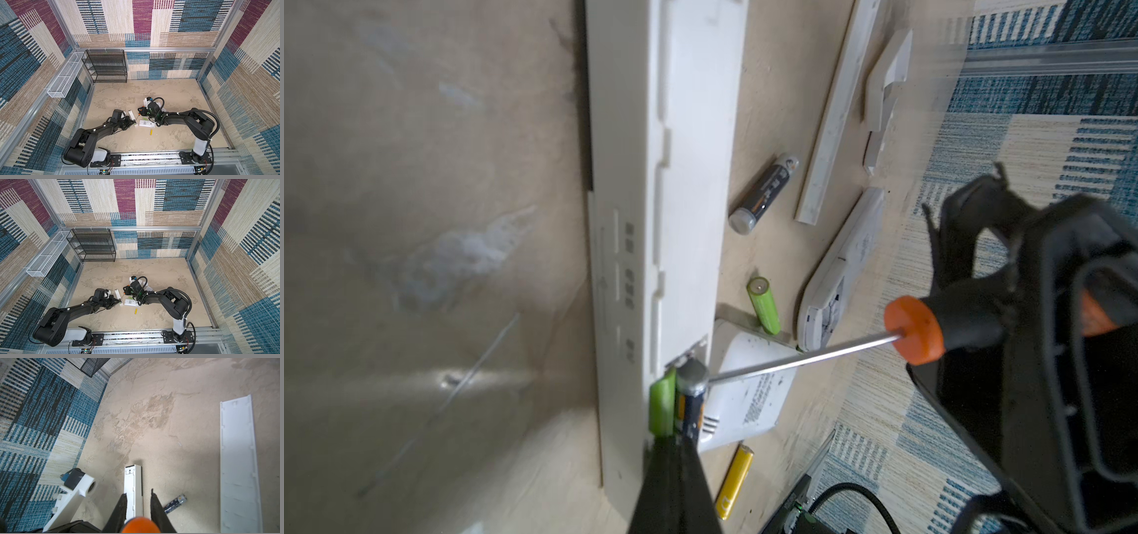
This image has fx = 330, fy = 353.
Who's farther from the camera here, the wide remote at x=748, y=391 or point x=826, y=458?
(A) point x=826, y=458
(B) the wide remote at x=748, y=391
A
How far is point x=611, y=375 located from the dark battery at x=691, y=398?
2 centimeters
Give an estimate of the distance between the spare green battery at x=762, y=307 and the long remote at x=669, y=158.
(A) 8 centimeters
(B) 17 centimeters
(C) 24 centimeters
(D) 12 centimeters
D
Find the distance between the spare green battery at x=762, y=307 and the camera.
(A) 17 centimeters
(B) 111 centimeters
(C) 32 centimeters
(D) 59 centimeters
A
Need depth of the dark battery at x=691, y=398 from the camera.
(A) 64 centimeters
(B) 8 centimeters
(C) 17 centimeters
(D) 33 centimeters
B
